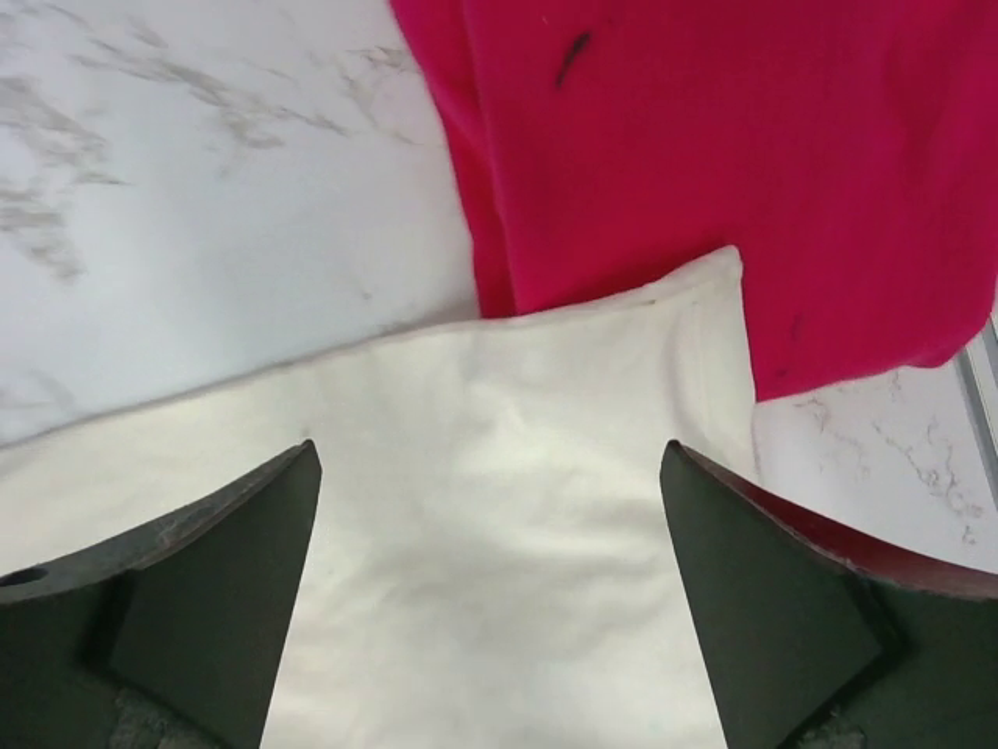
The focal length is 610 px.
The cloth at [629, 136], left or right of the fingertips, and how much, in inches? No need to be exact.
Right 2in.
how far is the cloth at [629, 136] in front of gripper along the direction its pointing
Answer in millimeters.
107mm.
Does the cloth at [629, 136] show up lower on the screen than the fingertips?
No.
